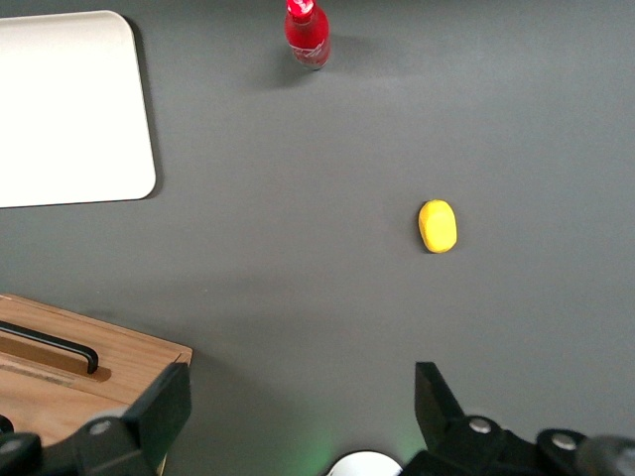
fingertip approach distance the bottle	26.8 cm
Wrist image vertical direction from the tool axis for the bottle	up
